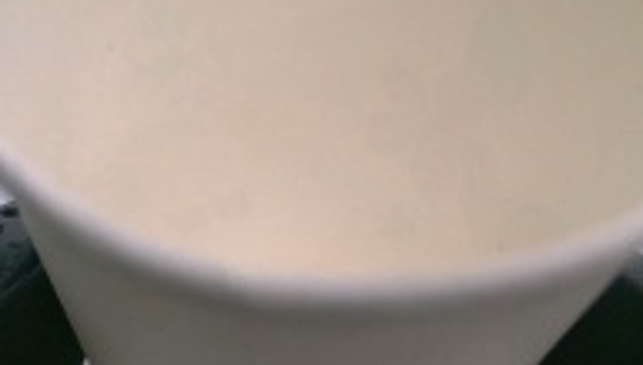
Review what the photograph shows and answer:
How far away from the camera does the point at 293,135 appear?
0.316 feet

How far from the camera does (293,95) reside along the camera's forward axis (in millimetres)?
94

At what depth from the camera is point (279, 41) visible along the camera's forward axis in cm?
9.1

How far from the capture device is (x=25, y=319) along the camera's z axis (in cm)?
7.6

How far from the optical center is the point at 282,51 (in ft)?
0.301

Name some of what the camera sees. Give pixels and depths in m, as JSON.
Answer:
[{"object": "cup", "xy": [339, 85], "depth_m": 0.094}]

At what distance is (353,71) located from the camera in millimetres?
93

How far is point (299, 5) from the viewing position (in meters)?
0.089
